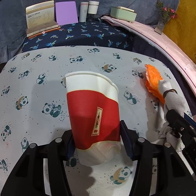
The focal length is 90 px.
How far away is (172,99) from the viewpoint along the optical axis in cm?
10.4

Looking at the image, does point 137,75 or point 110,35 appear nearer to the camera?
point 137,75

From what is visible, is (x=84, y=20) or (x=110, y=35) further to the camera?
(x=84, y=20)

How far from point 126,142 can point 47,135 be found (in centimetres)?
11.8

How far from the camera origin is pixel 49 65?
0.673ft

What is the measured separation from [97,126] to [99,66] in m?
0.172

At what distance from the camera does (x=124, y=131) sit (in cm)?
9.3

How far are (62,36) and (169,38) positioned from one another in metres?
1.129

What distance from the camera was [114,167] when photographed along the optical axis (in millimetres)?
111

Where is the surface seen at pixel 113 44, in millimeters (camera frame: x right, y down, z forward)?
(100, -342, 524)

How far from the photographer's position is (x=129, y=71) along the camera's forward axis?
0.742ft

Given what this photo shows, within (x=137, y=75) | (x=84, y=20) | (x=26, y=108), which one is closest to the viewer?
(x=26, y=108)

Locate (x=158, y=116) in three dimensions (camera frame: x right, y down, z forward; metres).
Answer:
(0.129, 0.040, 0.164)

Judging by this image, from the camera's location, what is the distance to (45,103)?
5.99 inches

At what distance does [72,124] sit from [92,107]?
0.076ft

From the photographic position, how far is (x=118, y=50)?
0.277m

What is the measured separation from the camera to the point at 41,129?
0.126m
